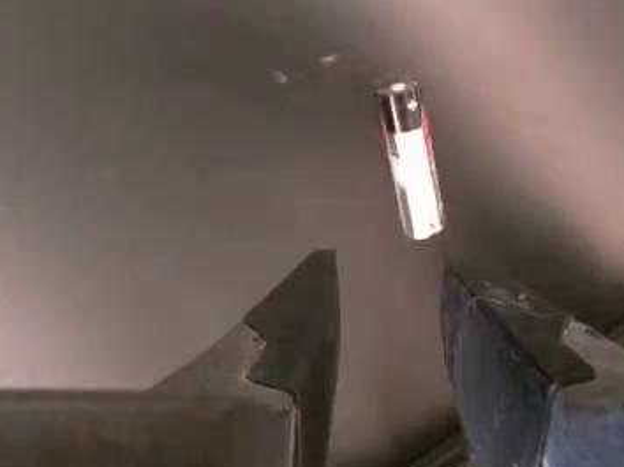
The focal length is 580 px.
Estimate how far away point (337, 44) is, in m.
0.185
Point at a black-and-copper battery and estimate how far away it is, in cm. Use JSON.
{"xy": [399, 96], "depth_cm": 18.9}
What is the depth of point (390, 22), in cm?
18.4
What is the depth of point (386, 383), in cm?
22.0
